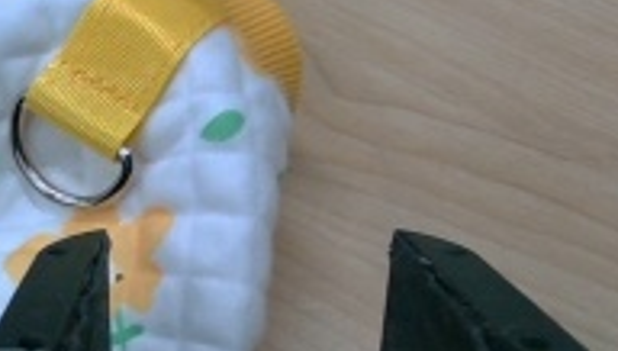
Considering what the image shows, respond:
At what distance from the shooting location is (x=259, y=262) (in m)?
0.113

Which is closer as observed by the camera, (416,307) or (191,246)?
(416,307)

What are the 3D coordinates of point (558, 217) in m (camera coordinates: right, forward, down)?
(0.056, 0.172, 0.010)

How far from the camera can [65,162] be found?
0.120 meters

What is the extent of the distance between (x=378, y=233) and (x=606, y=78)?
77mm

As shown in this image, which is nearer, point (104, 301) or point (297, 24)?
point (104, 301)

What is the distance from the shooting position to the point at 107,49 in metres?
0.119

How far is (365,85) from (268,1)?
4.9 cm

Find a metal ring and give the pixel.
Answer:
(72, 172)

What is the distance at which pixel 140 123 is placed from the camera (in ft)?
0.387

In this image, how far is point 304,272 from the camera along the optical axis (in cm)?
16.2

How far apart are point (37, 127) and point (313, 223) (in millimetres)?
73

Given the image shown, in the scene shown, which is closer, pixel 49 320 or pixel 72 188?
pixel 49 320

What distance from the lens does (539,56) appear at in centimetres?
20.4

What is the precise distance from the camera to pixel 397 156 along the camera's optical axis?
0.183 m

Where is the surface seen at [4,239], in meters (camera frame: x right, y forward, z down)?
(-0.057, 0.124, 0.012)

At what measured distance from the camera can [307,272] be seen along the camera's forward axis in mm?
162

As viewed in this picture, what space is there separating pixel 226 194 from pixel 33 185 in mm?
37
